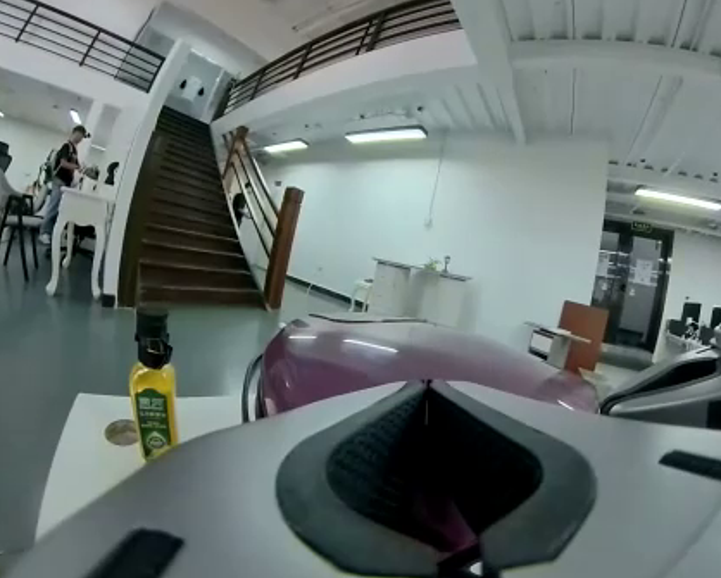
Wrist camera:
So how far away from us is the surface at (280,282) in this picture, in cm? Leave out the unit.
279.8
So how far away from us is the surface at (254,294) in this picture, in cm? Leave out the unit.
281.5
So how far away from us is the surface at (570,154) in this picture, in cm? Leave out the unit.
194.3
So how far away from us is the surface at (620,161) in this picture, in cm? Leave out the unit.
195.3
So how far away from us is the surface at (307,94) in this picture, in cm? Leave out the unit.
261.8
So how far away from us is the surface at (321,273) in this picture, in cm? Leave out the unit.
422.1
